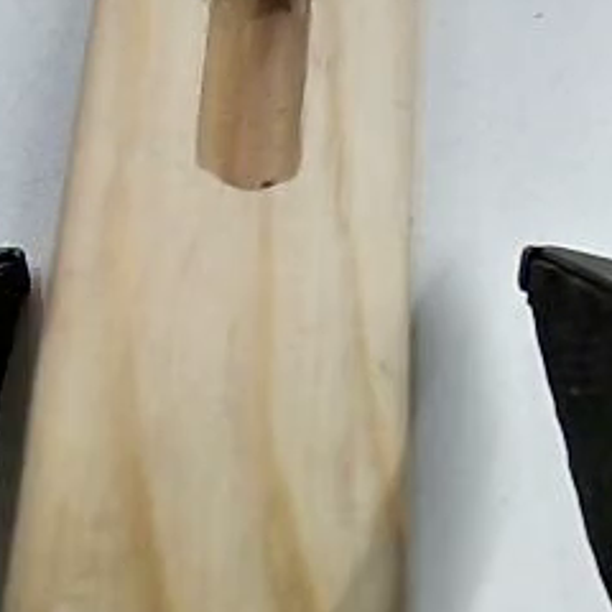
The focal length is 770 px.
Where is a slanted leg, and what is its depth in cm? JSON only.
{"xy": [251, 202], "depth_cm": 8.2}
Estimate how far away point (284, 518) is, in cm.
7.1
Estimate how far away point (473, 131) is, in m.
0.114
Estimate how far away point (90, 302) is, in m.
0.076
